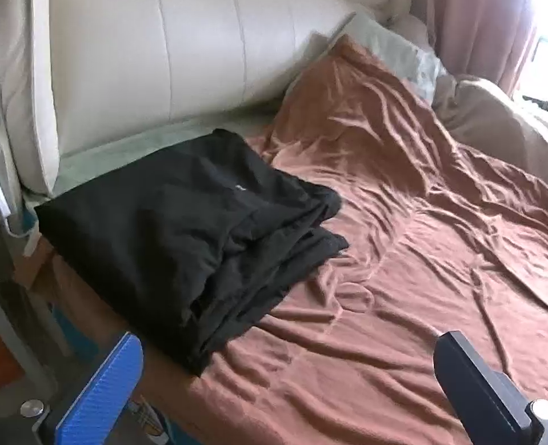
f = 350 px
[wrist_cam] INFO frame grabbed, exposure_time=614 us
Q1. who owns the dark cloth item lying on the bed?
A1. Can't tell who owns it from a photo.

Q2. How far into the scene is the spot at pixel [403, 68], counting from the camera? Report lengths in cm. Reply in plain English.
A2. Roughly 102.3 cm.

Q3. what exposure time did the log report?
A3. The log reports an exposure time of 614 us.

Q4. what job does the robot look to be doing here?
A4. probably folding or picking up clothing

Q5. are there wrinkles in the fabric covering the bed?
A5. yes, plenty

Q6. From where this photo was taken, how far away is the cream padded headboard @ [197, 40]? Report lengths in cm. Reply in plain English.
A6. Approximately 64.5 cm.

